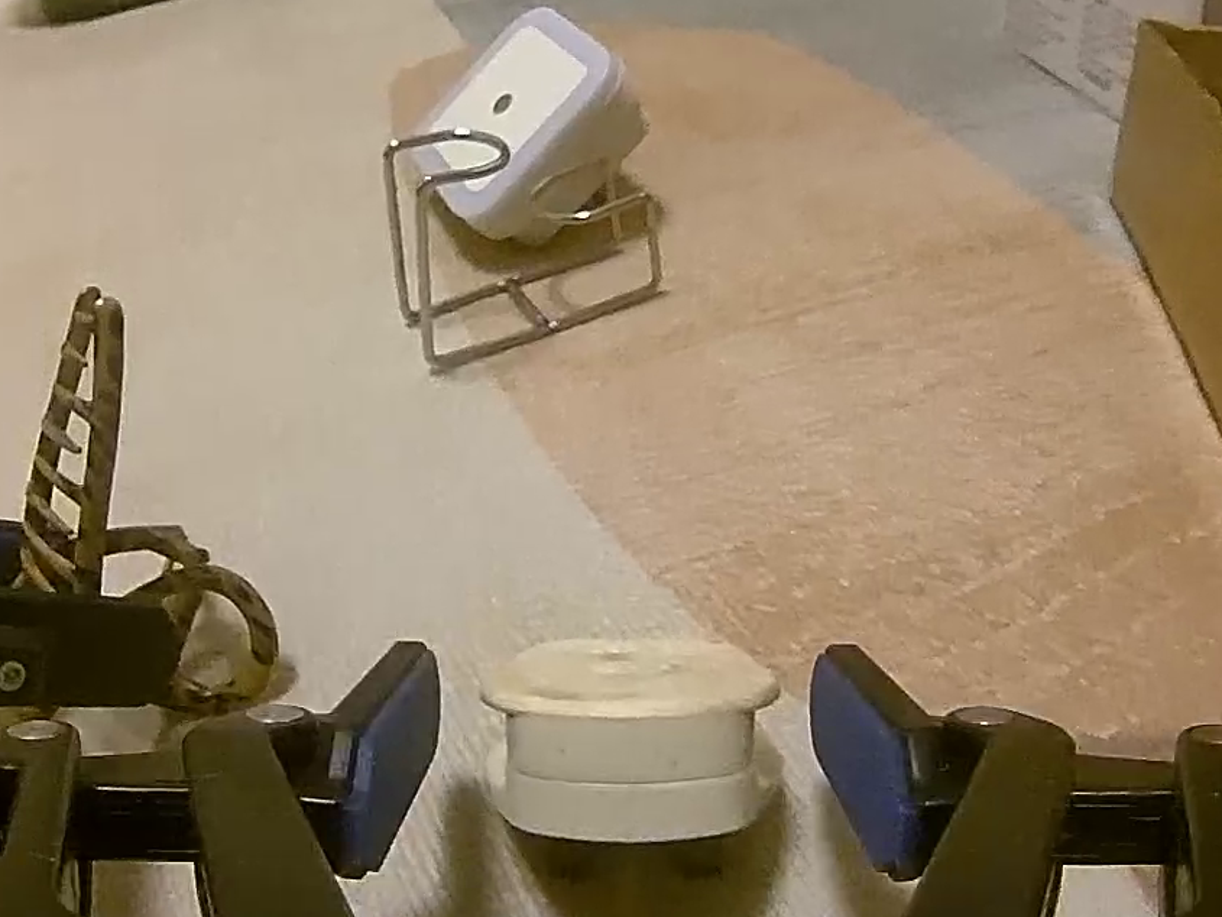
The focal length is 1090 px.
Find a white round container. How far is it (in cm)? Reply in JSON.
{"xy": [629, 747], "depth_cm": 11.8}
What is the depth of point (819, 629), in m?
0.20
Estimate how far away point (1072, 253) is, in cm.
30.5
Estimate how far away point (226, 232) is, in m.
0.33
